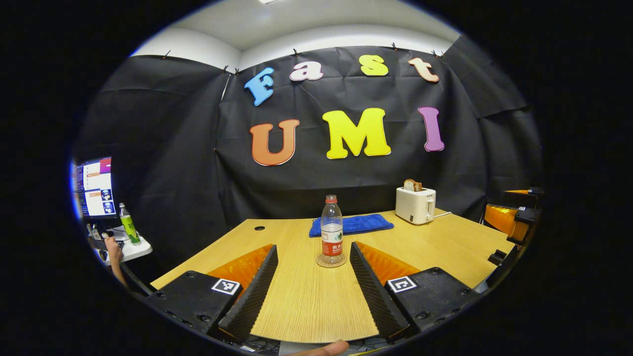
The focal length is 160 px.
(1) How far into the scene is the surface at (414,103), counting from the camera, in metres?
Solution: 0.663 metres.
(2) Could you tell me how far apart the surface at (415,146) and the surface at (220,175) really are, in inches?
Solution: 43.9 inches.
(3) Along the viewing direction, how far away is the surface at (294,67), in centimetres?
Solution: 79.6 centimetres.
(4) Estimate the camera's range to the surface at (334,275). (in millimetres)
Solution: 318 millimetres.
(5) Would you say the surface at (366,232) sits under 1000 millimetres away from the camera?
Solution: Yes.
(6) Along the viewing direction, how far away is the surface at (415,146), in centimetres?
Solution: 69.0 centimetres.
